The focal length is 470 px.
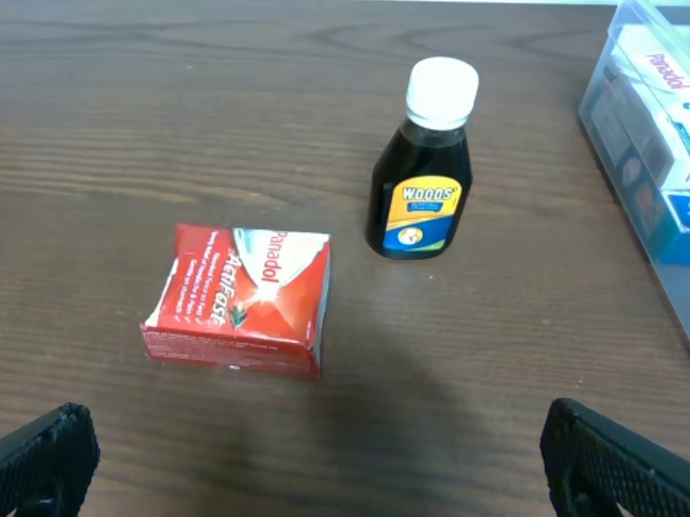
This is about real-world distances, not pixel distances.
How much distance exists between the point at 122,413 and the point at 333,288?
0.13 m

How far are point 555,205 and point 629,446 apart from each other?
27.6 centimetres

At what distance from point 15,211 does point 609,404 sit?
36.7 centimetres

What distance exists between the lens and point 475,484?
20.6 cm

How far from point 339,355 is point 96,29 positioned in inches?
17.84

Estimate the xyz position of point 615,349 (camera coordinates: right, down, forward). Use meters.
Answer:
(0.139, 0.047, 0.254)

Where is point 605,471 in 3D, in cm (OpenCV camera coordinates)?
(4.2, 3.4, 7.9)

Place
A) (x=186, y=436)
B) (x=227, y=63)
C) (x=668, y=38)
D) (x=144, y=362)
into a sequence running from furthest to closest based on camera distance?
1. (x=227, y=63)
2. (x=668, y=38)
3. (x=144, y=362)
4. (x=186, y=436)

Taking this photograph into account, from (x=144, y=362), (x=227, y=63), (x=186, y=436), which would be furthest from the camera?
(x=227, y=63)

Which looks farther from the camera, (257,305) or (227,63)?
(227,63)

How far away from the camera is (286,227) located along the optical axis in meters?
0.30

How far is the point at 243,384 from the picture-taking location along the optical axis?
0.23 meters

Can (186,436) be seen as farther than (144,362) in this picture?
No

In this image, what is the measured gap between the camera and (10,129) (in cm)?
35.6

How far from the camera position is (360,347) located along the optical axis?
246 millimetres

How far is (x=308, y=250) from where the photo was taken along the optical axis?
0.24 meters

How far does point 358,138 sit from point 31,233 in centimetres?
23.7

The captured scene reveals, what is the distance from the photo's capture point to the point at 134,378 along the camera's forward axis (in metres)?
0.23

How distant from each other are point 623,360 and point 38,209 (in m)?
0.36

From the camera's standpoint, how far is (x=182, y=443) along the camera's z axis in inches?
8.18

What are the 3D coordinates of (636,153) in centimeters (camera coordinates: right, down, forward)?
(18.0, -6.5, 30.6)

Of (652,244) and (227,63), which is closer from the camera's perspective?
(652,244)

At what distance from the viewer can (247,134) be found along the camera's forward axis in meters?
0.36
